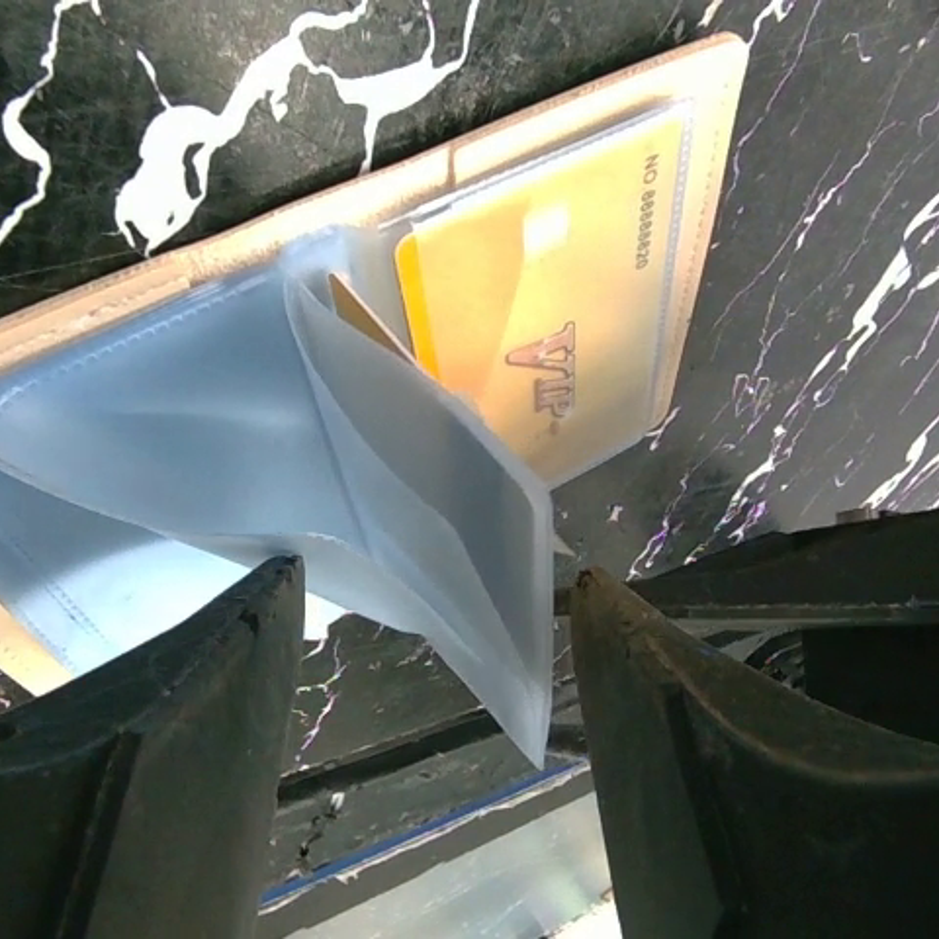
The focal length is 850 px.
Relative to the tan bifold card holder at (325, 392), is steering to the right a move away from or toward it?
away from

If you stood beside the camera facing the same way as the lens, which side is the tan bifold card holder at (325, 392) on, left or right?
left

